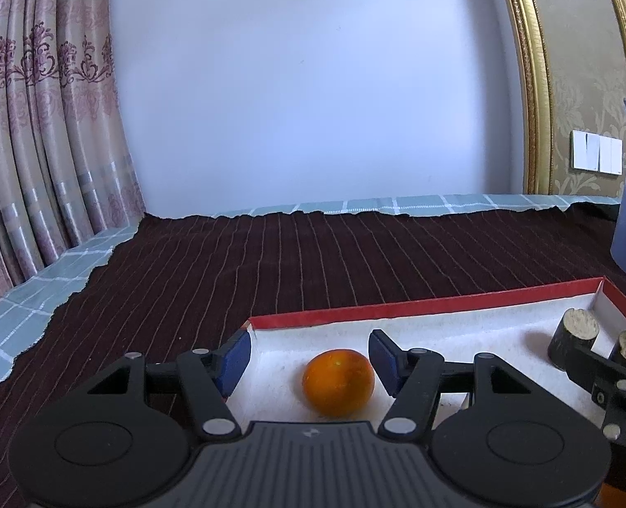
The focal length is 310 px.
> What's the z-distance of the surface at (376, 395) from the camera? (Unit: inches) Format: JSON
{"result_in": 7.1}
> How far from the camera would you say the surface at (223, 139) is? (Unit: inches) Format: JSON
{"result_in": 33.3}
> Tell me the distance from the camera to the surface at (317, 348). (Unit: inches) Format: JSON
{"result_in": 8.7}
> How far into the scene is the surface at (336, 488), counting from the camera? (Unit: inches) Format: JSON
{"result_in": 1.7}
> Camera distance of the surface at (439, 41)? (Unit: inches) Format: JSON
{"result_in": 22.5}
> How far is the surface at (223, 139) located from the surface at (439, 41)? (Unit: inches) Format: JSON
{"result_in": 26.0}
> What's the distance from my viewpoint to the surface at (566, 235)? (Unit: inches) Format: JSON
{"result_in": 12.9}
